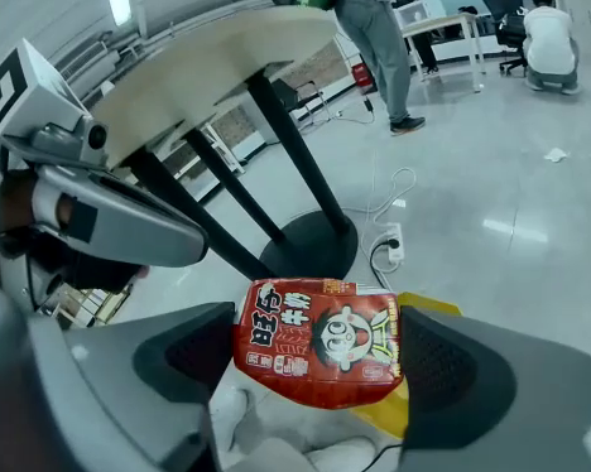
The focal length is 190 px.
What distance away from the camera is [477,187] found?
60.3 centimetres

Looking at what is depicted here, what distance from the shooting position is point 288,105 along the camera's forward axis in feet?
7.840

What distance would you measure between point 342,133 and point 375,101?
0.998 metres

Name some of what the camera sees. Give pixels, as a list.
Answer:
- standing person (363, 1)

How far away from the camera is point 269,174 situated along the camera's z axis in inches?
83.48

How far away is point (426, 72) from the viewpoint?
2.031m

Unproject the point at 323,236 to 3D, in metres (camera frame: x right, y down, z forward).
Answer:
(0.141, 0.004, 0.946)

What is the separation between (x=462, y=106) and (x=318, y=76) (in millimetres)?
3614

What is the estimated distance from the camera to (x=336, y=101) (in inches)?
131.45

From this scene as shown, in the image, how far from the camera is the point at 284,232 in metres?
1.151

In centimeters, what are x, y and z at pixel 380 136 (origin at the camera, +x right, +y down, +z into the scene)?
(69.7, -81.8, 135.8)

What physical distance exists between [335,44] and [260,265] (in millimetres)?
5495

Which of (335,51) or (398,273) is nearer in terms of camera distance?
(398,273)

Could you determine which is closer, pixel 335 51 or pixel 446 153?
pixel 446 153

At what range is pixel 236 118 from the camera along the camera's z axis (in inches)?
118.11

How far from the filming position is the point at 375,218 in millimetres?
846

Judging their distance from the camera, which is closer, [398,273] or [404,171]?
[398,273]

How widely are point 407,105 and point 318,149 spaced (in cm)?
107.8
